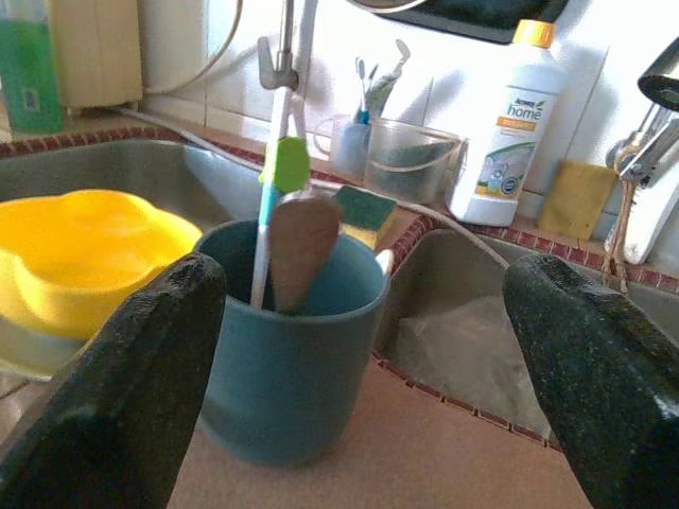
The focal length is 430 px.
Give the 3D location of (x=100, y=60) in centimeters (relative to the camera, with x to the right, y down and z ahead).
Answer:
(-36.0, -28.2, 64.8)

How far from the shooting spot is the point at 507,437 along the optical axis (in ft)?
0.758

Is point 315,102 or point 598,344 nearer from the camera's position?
point 598,344

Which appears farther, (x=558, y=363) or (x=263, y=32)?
(x=263, y=32)

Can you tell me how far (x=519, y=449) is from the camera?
8.86 inches

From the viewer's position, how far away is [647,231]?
469 mm

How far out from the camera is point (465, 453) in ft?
0.714

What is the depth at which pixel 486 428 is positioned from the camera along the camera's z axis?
234mm

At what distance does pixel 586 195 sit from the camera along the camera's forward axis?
1.675 feet

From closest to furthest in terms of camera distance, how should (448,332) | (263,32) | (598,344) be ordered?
(598,344) < (448,332) < (263,32)

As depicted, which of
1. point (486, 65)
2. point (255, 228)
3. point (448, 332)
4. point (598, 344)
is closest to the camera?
point (598, 344)

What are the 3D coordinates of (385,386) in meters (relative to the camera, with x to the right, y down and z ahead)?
(0.027, 0.081, 0.249)

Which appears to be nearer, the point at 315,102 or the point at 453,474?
the point at 453,474

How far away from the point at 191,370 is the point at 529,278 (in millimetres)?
69

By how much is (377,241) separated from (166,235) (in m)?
0.192

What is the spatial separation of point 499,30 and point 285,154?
0.420 meters

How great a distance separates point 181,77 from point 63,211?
1.803 feet

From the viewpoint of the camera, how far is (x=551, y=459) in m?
0.222

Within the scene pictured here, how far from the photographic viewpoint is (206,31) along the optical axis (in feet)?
2.238

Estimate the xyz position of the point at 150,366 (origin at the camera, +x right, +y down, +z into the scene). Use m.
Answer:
(-0.027, 0.017, 0.062)

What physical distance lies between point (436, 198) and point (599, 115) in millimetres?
211

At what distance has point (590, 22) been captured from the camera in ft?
1.579

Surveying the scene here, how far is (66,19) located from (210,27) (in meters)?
0.195
